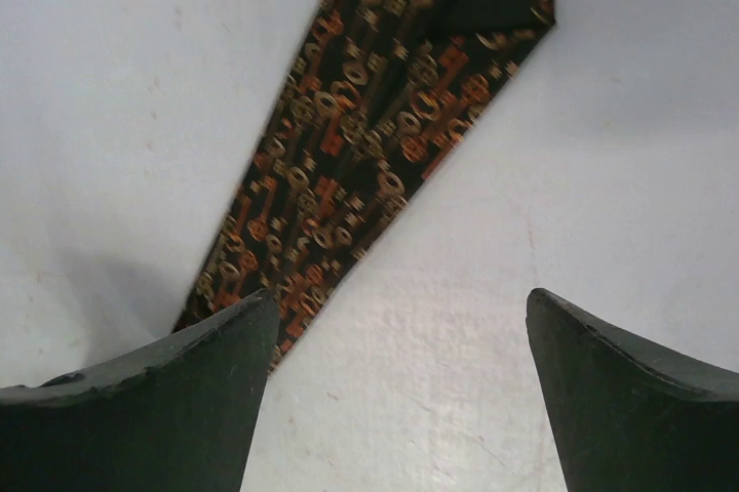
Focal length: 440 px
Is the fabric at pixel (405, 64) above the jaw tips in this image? yes
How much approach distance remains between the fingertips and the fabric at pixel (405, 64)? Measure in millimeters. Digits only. 83
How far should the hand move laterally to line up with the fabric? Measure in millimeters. right by 2
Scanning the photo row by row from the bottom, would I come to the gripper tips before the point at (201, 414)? no
